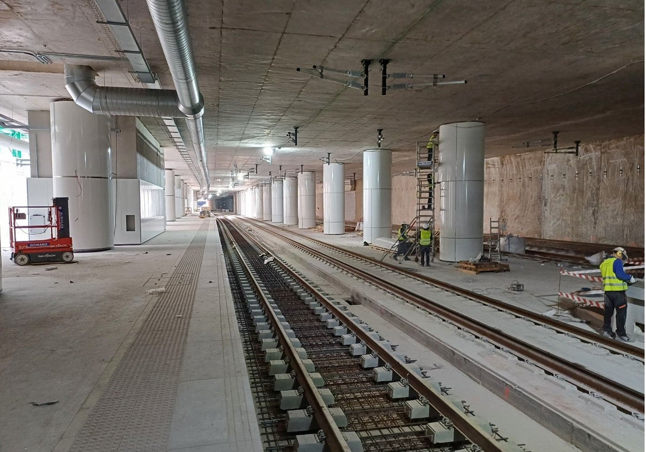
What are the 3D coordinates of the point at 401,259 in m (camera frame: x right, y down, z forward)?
(2.89, 1.23, 14.96)

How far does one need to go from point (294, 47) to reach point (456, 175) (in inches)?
314

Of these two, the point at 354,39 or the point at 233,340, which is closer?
the point at 233,340

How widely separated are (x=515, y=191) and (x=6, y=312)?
25.5 m

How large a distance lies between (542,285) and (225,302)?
7711mm

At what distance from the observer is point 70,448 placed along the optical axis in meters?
3.04

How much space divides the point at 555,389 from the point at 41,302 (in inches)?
333

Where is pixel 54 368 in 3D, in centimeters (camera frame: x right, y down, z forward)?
(-299, 159, 455)

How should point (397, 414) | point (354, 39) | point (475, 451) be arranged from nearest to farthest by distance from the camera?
point (475, 451) < point (397, 414) < point (354, 39)

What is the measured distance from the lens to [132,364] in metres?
4.66

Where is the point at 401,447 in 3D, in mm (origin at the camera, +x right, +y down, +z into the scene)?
(734, 2065, 3799)

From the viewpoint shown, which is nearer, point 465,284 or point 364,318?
point 364,318

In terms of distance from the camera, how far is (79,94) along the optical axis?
1006 cm

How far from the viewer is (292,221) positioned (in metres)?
40.2

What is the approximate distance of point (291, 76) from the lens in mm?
9789

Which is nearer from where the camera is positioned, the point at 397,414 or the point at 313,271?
the point at 397,414

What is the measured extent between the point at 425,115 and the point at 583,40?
6.44 meters

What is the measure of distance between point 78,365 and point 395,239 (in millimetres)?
16406

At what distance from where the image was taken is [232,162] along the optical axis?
29.8 metres

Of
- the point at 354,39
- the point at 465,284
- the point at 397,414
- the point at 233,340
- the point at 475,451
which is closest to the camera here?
the point at 475,451

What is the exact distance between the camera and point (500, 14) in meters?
6.52

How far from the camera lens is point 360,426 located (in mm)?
4109

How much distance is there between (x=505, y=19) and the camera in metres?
6.67
